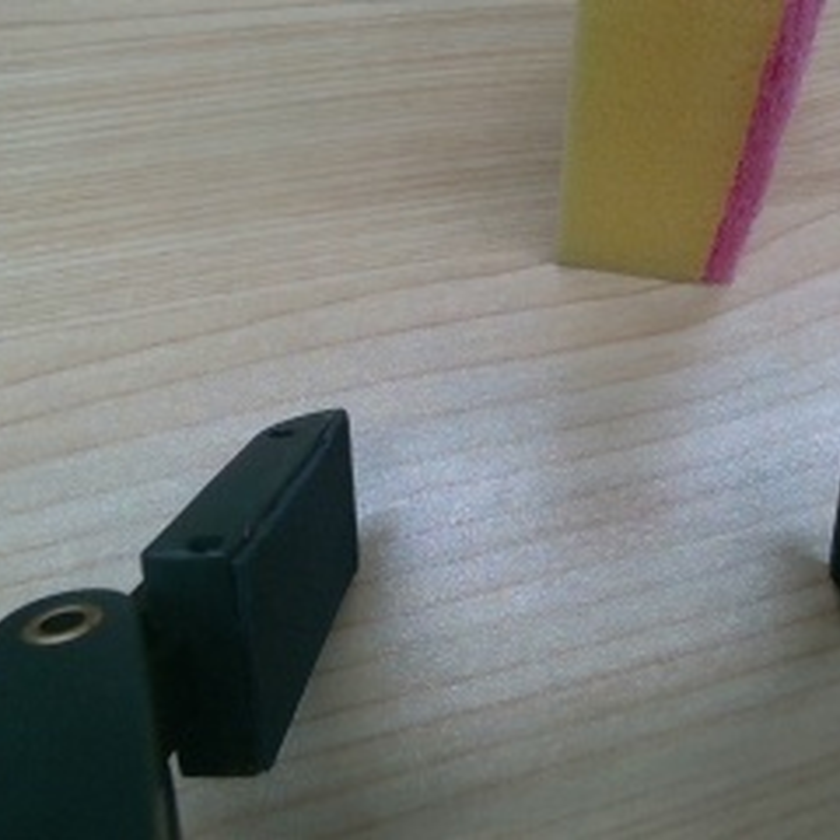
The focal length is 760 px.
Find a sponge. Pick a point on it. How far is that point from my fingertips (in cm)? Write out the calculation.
Where the fingertips would meet: pixel (590, 471), depth ~ 11.4 cm
Sponge: pixel (684, 134), depth ~ 10.6 cm
Forward = object depth - fingertip depth = 10.6 - 11.4 = -0.8 cm
Right of the fingertips ~ 1.3 cm
Down from the fingertips ~ -4.7 cm
Total distance = sqrt(forward**2 + right**2 + down**2) = sqrt((-0.8)**2 + 1.3**2 + (-4.7)**2) = 4.9 cm
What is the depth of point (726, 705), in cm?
9.9
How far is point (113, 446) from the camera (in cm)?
11.5
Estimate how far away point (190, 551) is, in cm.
6.3
